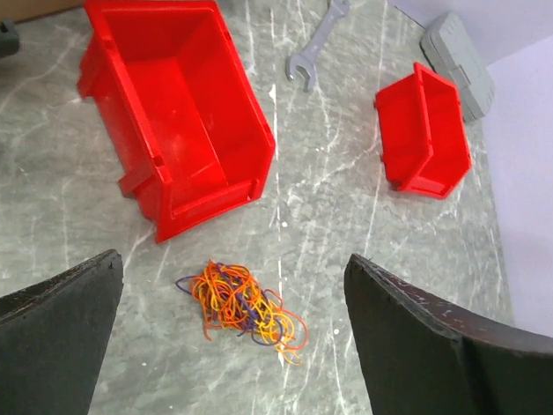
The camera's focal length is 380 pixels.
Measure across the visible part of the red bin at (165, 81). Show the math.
Physical size ≈ 12.9 cm
Edge pixels: (107, 128), (243, 70)
Size in pixels = sqrt((243 - 107)^2 + (128 - 70)^2) = 148 px
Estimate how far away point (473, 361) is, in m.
0.064
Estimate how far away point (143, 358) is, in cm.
31.5
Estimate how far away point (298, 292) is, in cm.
42.7
